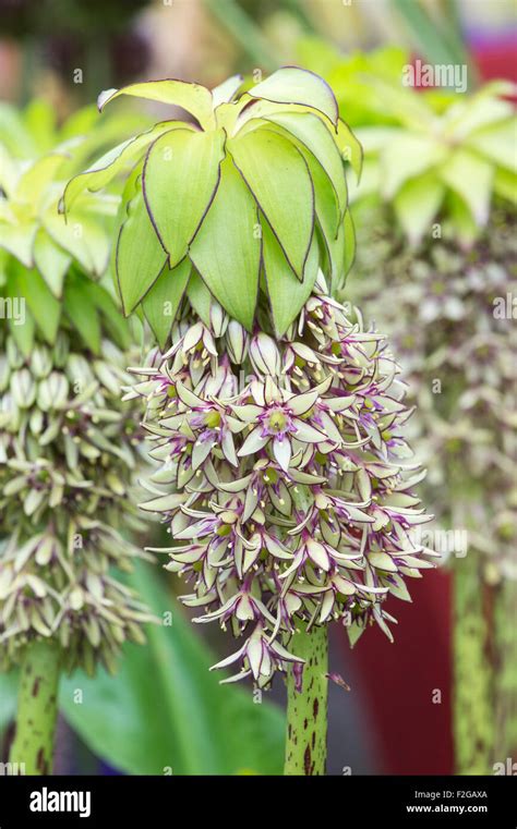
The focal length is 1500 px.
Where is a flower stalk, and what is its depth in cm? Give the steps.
Position in the image: (308, 705)
Edge pixels: (304, 776), (313, 628)
Apparent size = sqrt((313 - 304)^2 + (776 - 628)^2) = 148 px
Real size ≈ 3.9 cm
Depth = focal length * real size / apparent size = 1500 * 3.9 / 148 = 39.5 cm
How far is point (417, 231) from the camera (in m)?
0.520
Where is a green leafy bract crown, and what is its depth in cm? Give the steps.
Position in the image: (230, 199)
Edge pixels: (119, 289), (337, 114)
Apparent size = sqrt((337 - 119)^2 + (289 - 114)^2) = 280 px
Real size ≈ 6.9 cm
Depth = focal length * real size / apparent size = 1500 * 6.9 / 280 = 37.0 cm
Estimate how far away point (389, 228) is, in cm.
55.3
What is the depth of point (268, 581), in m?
0.381
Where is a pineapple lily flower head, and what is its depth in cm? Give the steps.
Position in the image: (261, 368)
Edge pixels: (217, 89), (300, 673)
Apparent size = sqrt((300 - 217)^2 + (673 - 89)^2) = 590 px
Real size ≈ 14.5 cm
Depth = focal length * real size / apparent size = 1500 * 14.5 / 590 = 36.9 cm
